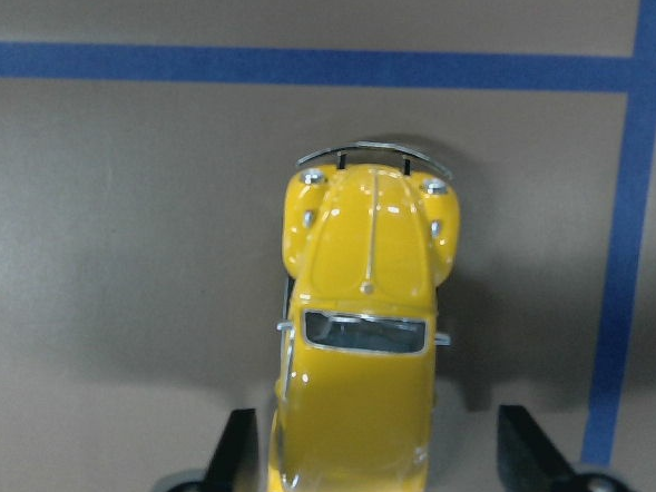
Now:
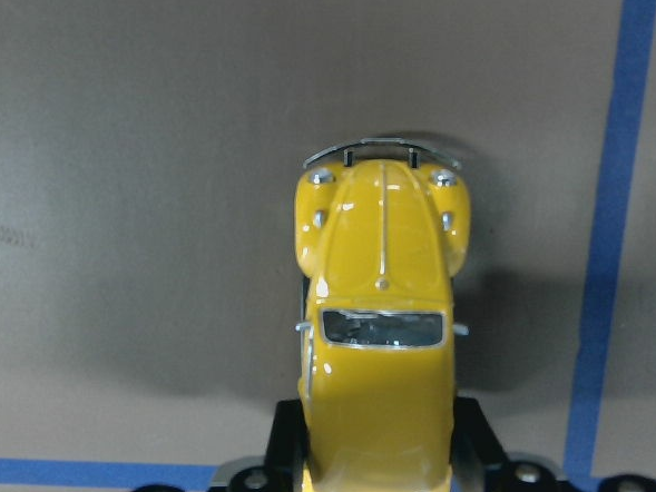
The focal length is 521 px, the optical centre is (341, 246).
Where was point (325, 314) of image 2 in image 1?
moved
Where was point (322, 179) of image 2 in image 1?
moved
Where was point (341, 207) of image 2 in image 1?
moved
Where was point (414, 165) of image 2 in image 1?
moved
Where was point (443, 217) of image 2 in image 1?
moved
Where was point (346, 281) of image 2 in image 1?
moved
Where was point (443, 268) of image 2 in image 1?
moved
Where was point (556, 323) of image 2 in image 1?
out of view
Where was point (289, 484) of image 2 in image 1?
on the gripper
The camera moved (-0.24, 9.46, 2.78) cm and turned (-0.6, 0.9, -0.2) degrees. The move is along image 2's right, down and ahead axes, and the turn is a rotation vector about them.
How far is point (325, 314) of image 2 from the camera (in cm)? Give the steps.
Same point in image 1: it moved, so can't triangulate
Depth by eye ≈ 13.1 cm
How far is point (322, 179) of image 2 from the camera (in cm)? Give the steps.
Same point in image 1: it moved, so can't triangulate
Depth by eye ≈ 14.4 cm
